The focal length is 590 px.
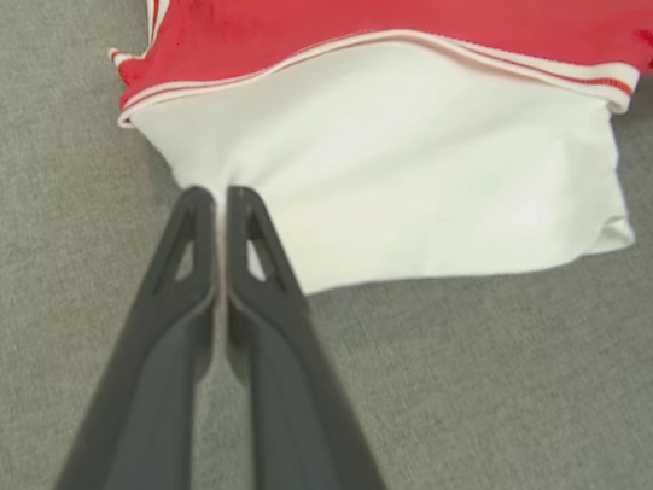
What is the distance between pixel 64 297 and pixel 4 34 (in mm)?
152

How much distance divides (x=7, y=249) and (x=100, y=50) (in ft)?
0.38

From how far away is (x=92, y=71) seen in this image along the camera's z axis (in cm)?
27.8

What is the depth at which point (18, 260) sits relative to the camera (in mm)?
239

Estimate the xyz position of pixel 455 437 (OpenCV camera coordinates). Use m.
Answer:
(0.050, 0.076, 0.262)

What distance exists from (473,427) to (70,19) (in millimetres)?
276

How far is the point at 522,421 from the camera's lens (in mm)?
270

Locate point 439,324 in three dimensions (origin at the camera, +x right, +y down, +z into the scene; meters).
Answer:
(0.047, 0.033, 0.273)

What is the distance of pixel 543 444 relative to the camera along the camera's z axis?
270 millimetres

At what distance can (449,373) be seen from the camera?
0.27m

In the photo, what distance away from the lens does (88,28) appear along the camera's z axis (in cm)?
28.8

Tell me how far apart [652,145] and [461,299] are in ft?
0.46

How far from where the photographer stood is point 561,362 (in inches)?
11.09

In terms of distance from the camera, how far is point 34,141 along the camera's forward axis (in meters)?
0.26

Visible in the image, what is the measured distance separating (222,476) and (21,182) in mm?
153

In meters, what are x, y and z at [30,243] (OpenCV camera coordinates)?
(-0.129, 0.001, 0.242)

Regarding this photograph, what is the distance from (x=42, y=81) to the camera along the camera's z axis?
10.62 inches
